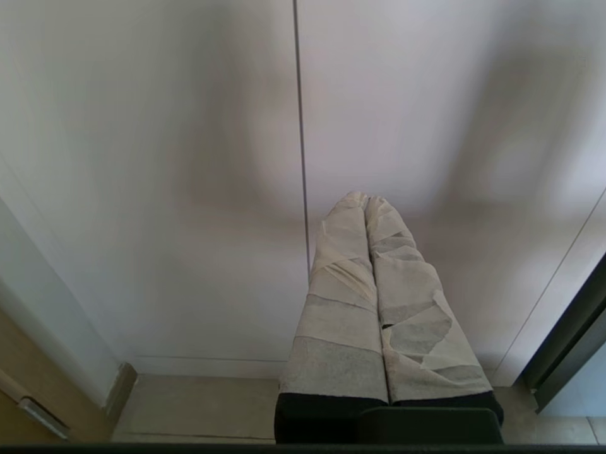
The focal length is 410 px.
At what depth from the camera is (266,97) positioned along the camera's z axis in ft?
1.73

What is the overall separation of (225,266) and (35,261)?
31.6cm

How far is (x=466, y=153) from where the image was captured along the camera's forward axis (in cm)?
56.6

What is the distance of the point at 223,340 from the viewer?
95.9 cm

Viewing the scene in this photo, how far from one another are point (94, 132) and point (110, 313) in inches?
17.75

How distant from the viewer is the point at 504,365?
99.1 cm

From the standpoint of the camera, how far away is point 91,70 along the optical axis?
0.51m

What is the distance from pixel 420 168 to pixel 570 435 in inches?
34.89

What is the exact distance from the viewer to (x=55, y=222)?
0.69m

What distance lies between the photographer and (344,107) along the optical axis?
53.0cm

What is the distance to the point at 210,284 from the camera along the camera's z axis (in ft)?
2.64

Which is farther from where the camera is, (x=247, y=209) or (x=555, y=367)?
(x=555, y=367)

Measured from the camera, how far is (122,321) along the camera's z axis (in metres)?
0.91

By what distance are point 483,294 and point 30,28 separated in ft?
2.67

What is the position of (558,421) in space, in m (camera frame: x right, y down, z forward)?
(0.664, 0.507, 1.020)

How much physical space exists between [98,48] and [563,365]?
104.7 cm

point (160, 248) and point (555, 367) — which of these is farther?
point (555, 367)

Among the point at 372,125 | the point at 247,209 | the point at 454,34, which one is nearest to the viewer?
the point at 454,34

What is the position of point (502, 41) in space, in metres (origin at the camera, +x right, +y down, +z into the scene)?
(0.229, -0.214, 0.458)

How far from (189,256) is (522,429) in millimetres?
942

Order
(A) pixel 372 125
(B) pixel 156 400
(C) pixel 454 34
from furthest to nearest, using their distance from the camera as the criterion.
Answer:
1. (B) pixel 156 400
2. (A) pixel 372 125
3. (C) pixel 454 34

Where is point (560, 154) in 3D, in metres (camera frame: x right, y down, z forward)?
(0.364, -0.103, 0.557)

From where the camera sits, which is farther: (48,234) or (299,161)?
(48,234)
